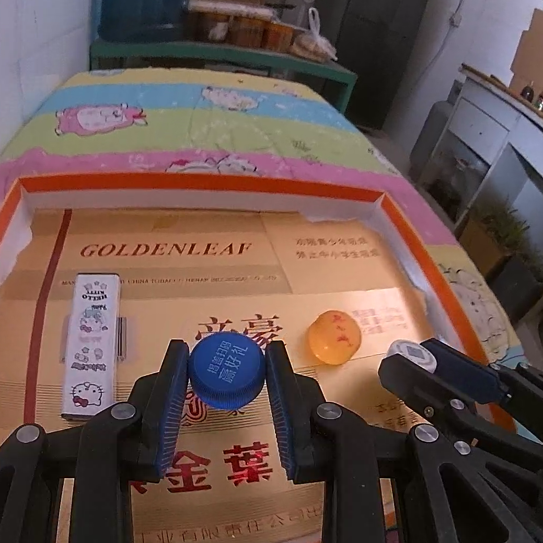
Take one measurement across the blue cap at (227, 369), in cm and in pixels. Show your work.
Actual size ≈ 3.1 cm
Edges: (227, 331), (227, 411)
Apparent size = 411 − 331 = 80 px
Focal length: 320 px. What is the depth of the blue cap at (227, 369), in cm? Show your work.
Distance from the camera = focal length × actual size ÷ apparent size = 320 × 3.1 ÷ 80 = 12.4 cm
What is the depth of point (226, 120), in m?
0.382
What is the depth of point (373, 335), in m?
0.186
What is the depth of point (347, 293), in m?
0.206
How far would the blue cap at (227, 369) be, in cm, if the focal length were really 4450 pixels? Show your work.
Distance from the camera = focal length × actual size ÷ apparent size = 4450 × 3.1 ÷ 80 = 172.4 cm
